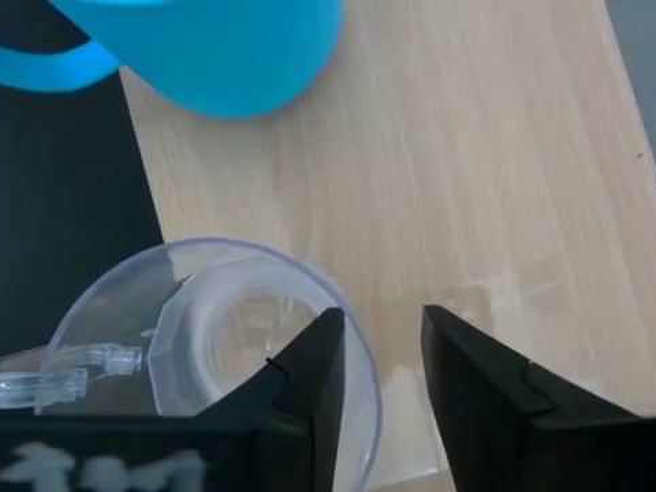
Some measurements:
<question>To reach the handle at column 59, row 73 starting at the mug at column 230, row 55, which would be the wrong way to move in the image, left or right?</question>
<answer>right</answer>
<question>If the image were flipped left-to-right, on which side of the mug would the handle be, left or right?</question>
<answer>right</answer>
